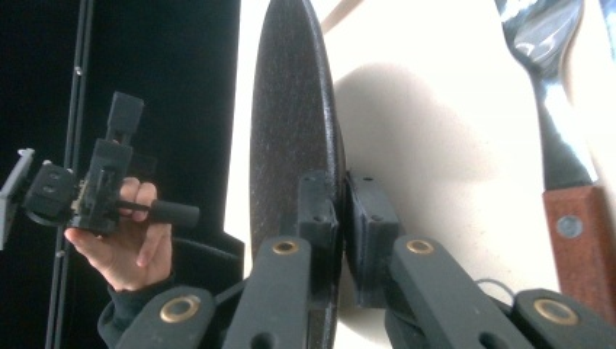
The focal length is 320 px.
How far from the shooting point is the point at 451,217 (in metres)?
0.142

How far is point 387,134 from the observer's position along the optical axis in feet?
0.602

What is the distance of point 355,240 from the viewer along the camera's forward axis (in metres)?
0.081

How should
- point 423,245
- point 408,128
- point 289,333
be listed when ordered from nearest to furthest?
point 289,333 < point 423,245 < point 408,128

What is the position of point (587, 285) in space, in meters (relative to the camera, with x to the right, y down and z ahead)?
(0.081, 0.032, 0.091)

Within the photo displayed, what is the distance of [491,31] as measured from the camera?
0.125m

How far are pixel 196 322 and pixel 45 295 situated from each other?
1.217m

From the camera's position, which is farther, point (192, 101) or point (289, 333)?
point (192, 101)

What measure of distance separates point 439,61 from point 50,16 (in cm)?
155.9

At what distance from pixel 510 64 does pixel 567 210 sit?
0.187 ft

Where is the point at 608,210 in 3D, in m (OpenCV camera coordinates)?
(0.087, 0.010, 0.091)

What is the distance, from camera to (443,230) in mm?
146

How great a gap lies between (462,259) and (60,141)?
1385 millimetres

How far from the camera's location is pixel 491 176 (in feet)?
0.409

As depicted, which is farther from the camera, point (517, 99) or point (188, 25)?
point (188, 25)

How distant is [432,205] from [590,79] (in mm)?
76

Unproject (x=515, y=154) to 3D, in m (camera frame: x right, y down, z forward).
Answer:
(0.077, -0.007, 0.116)

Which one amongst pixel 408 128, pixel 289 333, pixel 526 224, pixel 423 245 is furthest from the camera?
pixel 408 128

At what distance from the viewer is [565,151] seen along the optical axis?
0.101m

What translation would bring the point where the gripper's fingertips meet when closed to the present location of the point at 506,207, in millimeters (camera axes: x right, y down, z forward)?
(67, 6, 7)

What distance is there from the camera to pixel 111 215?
28.4cm

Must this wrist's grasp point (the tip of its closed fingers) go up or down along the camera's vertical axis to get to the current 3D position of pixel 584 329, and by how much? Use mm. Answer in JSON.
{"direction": "down", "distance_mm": 18}

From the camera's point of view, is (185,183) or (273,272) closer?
(273,272)

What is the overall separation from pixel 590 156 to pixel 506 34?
55mm

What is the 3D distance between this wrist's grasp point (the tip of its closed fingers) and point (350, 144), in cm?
11.2

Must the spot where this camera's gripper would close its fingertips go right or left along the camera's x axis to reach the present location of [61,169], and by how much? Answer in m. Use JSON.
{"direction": "left", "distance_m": 0.246}

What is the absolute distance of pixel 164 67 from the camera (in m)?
1.264
